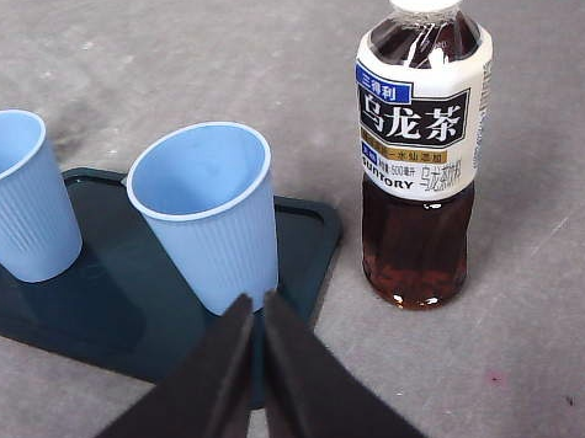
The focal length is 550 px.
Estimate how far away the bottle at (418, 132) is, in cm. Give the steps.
True span ~ 5.4 cm
Edge pixels: (360, 127), (480, 138)
Apparent span = sqrt((480 - 360)**2 + (138 - 127)**2) = 121 px
Depth = focal length * true span / apparent span = 550 * 5.4 / 121 = 24.5 cm
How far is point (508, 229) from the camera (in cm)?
37.3
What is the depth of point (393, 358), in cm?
32.2
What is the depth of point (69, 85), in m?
0.626
